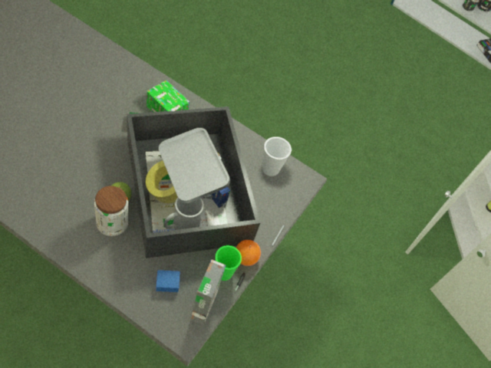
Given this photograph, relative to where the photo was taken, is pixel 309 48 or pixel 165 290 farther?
pixel 309 48

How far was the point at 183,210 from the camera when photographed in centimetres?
164.3

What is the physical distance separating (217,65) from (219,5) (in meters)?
0.429

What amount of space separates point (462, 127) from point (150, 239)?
1.943 meters

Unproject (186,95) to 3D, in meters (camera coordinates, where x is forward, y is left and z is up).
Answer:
(1.898, 0.191, 0.288)

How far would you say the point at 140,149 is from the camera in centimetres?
175.2

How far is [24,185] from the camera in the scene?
5.336 ft

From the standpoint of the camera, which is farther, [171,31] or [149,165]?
[171,31]

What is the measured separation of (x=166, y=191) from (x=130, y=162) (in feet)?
0.624

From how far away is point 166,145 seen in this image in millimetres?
1678

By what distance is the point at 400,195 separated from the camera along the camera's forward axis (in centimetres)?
257.2

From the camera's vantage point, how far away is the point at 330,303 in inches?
88.15

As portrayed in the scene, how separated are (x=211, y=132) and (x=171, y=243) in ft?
1.433

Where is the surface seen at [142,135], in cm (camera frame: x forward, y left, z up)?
(174.8, 30.9, 14.6)

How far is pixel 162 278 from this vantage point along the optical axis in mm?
1513

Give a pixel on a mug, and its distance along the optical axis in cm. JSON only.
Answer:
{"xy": [186, 210], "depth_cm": 164.7}

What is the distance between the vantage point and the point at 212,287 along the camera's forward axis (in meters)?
1.349
